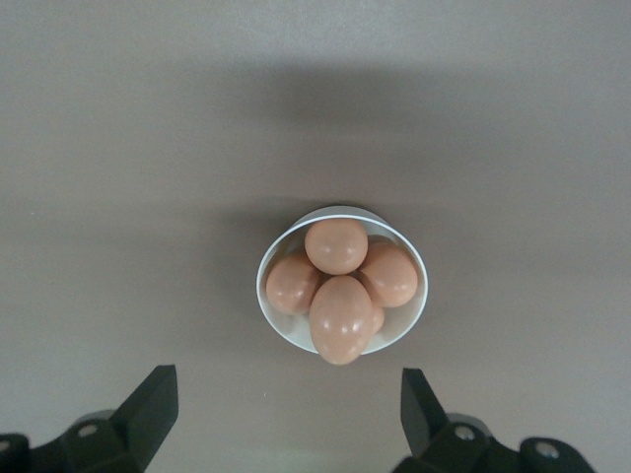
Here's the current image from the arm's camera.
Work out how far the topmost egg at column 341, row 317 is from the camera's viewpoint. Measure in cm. 24.1cm
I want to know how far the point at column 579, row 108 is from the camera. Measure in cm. 24.8cm
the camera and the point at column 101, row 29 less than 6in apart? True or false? false
